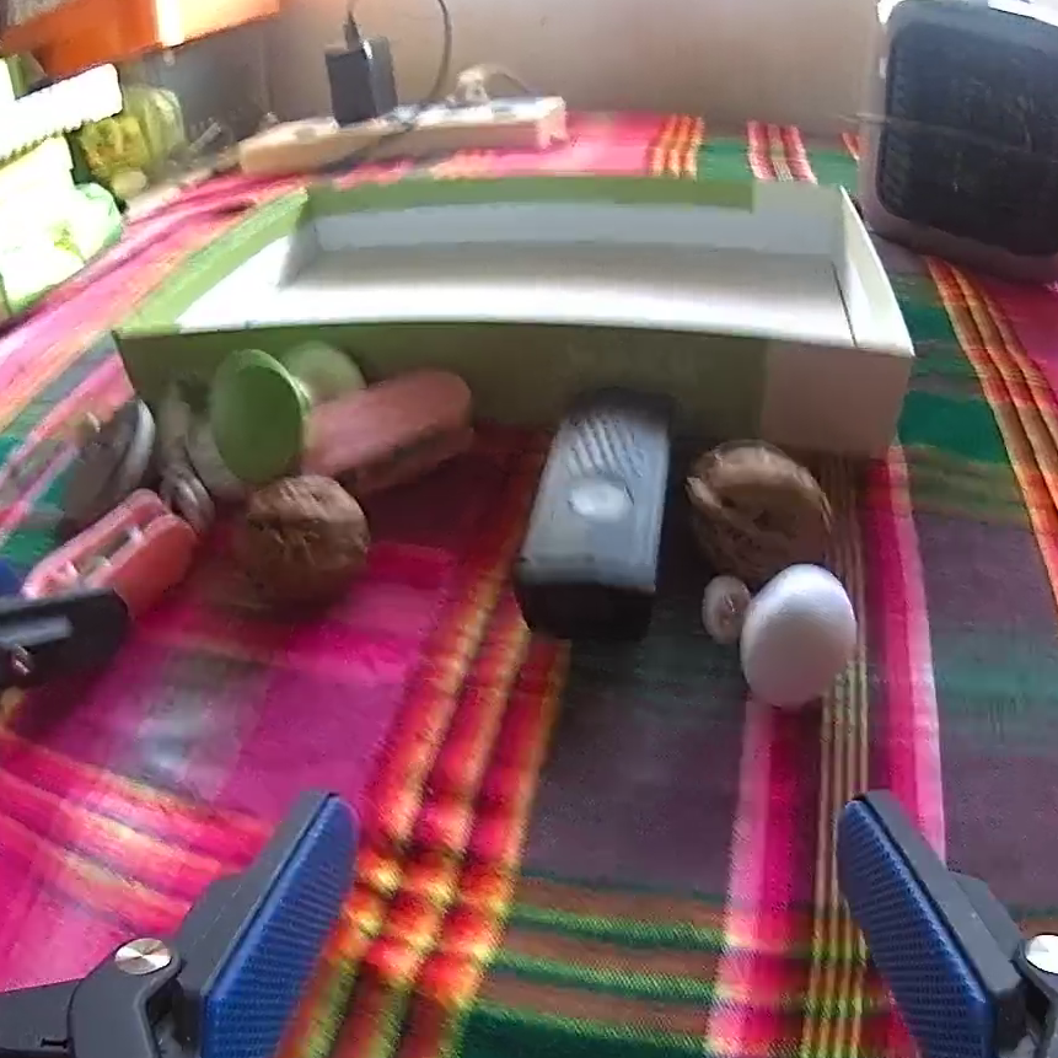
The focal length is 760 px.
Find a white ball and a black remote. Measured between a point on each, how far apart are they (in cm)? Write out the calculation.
White ball: pixel (795, 646), depth ~ 13.0 cm
Black remote: pixel (584, 580), depth ~ 14.0 cm
Gap across the image ~ 3.9 cm
Depth gap = 14.0 - 13.0 = 1.0 cm
Total distance = sqrt(gap across the image**2 + depth gap**2) = sqrt(3.9**2 + 1.0**2) = 4.0 cm
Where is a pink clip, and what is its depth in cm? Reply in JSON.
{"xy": [140, 552], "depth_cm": 16.0}
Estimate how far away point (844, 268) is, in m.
0.26
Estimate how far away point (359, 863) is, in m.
0.12
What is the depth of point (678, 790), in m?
0.13
